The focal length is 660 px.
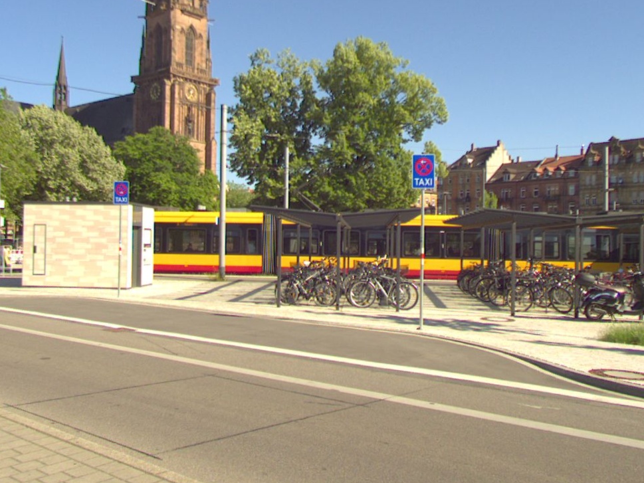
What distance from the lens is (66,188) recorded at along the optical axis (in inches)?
2796

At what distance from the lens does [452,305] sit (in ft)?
62.4

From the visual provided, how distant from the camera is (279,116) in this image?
68820mm

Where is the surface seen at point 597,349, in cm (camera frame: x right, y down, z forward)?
(432, 166, 1070)

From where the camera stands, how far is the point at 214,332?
39.3 feet

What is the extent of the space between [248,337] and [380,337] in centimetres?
226

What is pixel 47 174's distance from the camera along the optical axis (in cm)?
6752

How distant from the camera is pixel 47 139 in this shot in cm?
7125

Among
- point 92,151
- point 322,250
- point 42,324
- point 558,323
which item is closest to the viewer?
point 42,324

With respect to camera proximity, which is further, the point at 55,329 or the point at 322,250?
the point at 322,250

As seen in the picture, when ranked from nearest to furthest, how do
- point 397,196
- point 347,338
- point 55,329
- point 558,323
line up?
point 347,338 → point 55,329 → point 558,323 → point 397,196

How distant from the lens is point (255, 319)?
46.3 ft

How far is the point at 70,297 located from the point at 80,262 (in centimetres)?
288

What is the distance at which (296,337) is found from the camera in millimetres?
11400

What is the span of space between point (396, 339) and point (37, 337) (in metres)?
5.97

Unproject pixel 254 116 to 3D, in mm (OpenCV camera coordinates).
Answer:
(-6858, -12334, 66862)

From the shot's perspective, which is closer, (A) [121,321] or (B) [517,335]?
(B) [517,335]

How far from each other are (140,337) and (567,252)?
2555cm

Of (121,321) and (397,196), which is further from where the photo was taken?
(397,196)

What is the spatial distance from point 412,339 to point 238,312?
18.1 ft

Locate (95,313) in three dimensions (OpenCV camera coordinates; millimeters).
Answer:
(-5162, 1599, 14894)

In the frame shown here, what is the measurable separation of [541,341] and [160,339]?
6.53 m

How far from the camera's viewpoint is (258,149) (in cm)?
5892
